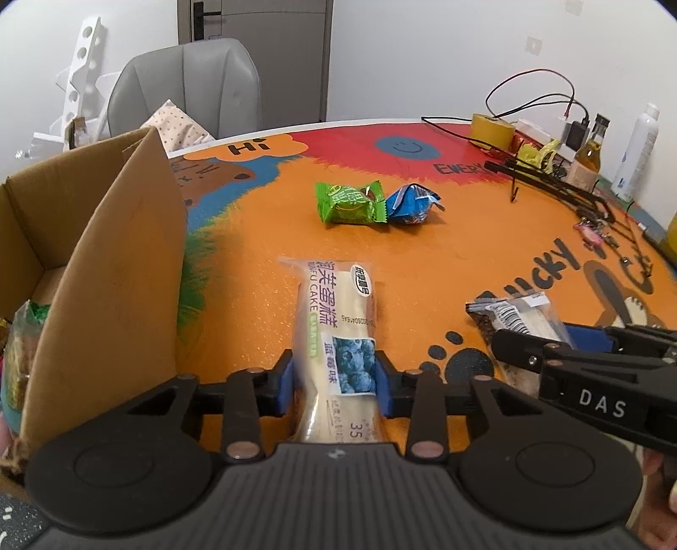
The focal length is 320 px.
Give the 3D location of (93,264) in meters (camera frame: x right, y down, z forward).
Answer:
(-0.082, -0.006, 0.084)

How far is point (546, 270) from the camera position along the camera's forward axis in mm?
245

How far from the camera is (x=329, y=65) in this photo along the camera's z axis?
5.258 ft

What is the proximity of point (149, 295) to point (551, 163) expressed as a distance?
58.1cm

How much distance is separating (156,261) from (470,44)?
1.132 meters

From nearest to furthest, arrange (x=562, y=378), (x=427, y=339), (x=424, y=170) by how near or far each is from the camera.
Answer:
(x=562, y=378) < (x=427, y=339) < (x=424, y=170)

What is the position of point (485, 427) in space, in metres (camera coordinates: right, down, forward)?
(0.039, 0.037, 0.069)

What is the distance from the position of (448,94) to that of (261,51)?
3.748 ft

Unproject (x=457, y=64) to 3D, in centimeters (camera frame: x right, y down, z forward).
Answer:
(42.8, -76.2, 84.5)

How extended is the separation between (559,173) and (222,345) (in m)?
0.552

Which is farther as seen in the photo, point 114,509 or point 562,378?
point 562,378

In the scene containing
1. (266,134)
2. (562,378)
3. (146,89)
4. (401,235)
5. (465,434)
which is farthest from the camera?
(146,89)

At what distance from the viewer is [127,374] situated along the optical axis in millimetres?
90

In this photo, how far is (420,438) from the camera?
64 millimetres

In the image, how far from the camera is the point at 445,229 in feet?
0.898

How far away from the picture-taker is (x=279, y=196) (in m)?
0.295

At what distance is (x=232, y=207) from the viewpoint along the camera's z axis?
27.9cm

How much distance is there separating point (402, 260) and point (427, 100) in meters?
1.112

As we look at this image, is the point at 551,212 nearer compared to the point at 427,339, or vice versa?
the point at 427,339

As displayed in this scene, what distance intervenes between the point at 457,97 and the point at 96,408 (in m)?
1.200

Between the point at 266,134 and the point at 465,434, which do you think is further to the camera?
the point at 266,134

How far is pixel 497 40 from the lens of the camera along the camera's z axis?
2.154 feet

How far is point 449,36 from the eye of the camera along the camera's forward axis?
31.77 inches
